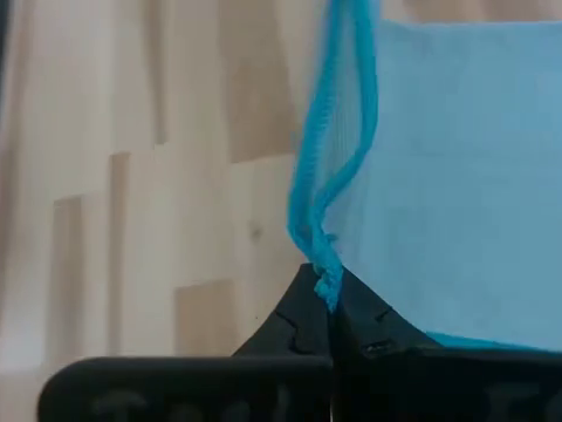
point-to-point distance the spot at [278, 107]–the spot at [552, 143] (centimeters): 16.4
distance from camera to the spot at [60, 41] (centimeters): 30.5
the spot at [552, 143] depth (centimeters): 21.6
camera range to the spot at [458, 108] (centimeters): 23.2
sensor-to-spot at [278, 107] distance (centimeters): 25.3
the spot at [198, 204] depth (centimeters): 24.1
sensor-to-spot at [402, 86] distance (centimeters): 24.3
